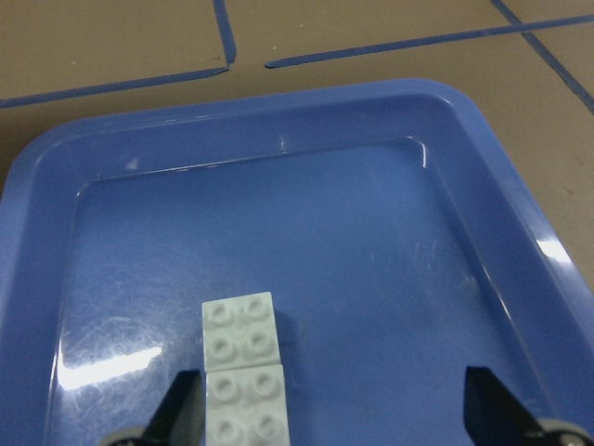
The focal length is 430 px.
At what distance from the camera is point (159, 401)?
0.192 metres

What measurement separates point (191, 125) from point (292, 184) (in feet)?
0.226

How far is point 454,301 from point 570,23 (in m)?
0.297

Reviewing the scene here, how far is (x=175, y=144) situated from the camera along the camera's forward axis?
25.9 centimetres

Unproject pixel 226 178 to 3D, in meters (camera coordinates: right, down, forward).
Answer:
(-0.047, -0.025, 0.265)

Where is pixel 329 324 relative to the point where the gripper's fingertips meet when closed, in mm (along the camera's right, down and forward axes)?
(3, -9, 52)

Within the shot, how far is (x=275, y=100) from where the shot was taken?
25.9 cm

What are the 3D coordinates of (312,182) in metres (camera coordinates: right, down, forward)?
(0.006, -0.023, 0.263)

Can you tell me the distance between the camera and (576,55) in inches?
13.29

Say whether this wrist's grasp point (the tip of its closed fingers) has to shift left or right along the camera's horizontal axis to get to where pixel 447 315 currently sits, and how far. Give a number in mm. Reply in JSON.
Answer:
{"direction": "right", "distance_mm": 61}

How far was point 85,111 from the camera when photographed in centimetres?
30.6

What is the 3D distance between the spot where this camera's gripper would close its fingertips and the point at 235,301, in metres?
0.061

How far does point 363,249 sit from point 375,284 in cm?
2.2

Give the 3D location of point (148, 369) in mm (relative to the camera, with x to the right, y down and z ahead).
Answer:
(-72, 70, 200)

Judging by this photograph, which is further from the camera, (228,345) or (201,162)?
(201,162)

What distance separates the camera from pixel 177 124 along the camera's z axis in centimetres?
25.1

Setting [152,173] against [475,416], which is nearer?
[475,416]

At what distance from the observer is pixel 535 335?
19.6 cm

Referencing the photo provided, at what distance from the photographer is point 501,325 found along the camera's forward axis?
209 millimetres

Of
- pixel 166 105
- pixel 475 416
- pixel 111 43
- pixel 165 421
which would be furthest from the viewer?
pixel 111 43

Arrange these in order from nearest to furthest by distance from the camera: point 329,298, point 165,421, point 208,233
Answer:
point 165,421 < point 329,298 < point 208,233

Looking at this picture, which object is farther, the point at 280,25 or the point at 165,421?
the point at 280,25

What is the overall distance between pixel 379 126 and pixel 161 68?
179mm

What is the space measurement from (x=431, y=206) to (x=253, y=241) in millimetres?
105

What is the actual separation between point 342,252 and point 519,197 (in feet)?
0.304

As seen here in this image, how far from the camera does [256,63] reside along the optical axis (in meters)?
0.335

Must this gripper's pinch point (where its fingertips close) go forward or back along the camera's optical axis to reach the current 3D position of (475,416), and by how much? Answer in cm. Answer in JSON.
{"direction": "back", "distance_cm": 2.3}
